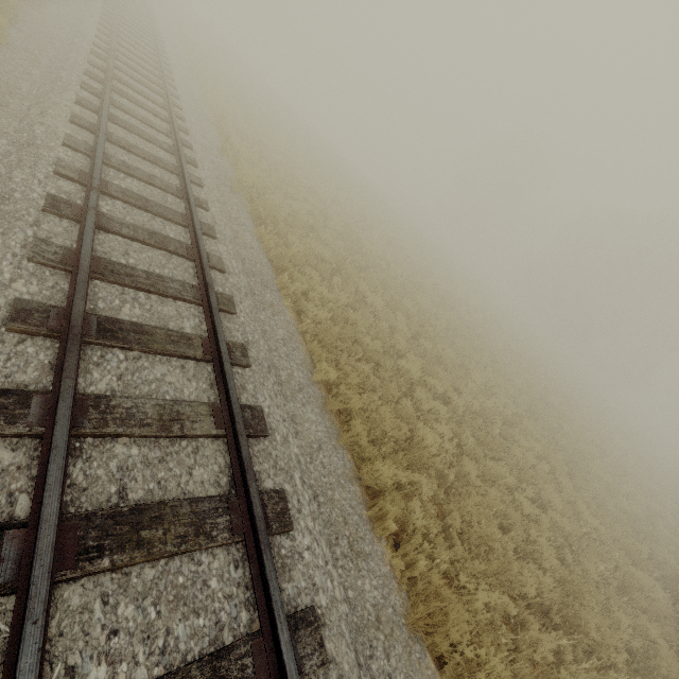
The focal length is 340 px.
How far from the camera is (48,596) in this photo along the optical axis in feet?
6.60

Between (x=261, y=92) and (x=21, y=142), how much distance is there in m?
32.6

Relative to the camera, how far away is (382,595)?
3.83m

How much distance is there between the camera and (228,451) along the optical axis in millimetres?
3680

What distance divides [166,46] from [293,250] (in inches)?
633

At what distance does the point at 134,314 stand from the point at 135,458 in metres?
1.89

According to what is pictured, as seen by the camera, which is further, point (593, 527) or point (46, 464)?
point (593, 527)

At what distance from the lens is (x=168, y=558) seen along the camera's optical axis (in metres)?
2.70

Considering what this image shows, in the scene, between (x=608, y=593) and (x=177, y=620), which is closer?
(x=177, y=620)

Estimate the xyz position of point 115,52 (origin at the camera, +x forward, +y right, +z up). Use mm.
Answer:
(10617, -7017, 8975)

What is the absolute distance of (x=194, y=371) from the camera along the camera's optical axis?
13.5 ft

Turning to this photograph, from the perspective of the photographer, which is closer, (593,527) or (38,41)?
(38,41)

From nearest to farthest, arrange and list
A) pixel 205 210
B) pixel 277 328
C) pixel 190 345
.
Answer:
1. pixel 190 345
2. pixel 277 328
3. pixel 205 210

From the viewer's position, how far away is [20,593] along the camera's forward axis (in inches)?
81.0

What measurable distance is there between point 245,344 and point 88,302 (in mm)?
1954

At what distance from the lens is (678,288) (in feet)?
112

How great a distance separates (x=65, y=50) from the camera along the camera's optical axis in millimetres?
8664

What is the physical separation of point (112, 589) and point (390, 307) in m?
10.7

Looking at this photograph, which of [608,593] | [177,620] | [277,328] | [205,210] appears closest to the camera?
[177,620]

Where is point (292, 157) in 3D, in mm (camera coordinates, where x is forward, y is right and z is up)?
(18484, -2570, 9906)
